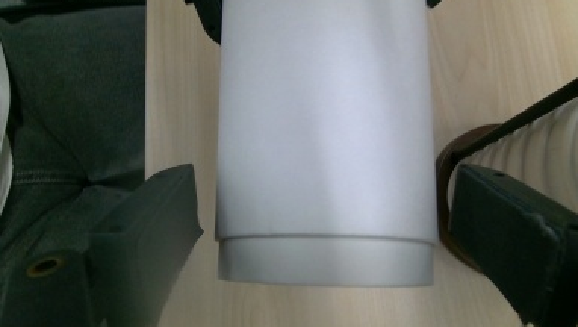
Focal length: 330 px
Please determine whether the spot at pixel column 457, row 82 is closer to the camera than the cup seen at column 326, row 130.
No
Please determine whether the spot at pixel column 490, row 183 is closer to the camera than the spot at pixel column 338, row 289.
Yes
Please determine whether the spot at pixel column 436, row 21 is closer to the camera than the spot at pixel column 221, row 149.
No
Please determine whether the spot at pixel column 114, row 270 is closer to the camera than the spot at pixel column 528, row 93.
Yes
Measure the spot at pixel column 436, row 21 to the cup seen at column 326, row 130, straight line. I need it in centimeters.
22.4 cm
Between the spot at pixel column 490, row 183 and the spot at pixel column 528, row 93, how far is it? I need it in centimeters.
21.8 cm
